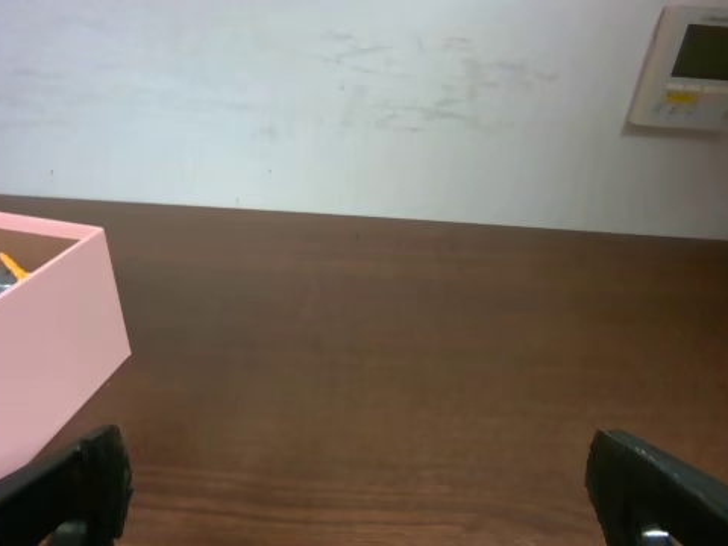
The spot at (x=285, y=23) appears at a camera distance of five hundred fourteen millimetres.
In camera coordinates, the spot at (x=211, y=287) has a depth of four hundred sixty millimetres.
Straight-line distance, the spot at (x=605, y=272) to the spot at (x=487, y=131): two hundred nine millimetres.
